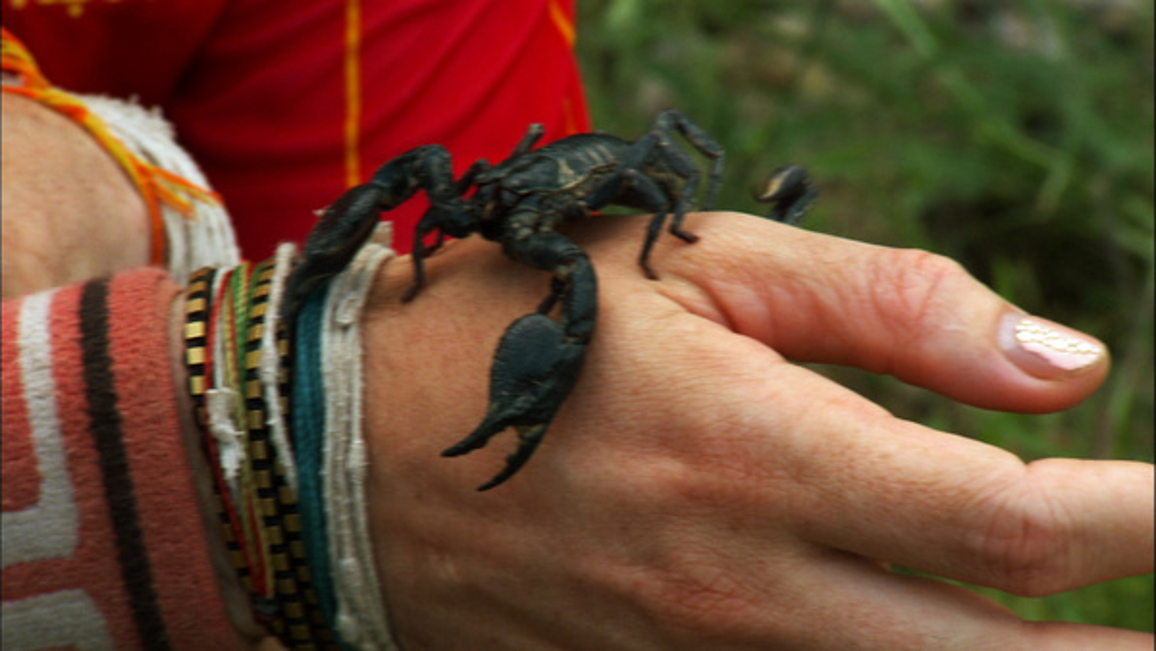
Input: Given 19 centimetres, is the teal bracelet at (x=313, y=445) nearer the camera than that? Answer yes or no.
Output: no
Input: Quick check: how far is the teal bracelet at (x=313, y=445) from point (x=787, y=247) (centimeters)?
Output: 8.1
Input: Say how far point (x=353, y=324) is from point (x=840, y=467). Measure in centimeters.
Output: 8.5
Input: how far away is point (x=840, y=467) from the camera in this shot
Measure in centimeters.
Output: 27.6
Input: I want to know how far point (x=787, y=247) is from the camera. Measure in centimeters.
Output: 30.1
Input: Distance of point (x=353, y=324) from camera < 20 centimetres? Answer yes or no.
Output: no
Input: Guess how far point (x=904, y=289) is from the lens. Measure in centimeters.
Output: 29.1
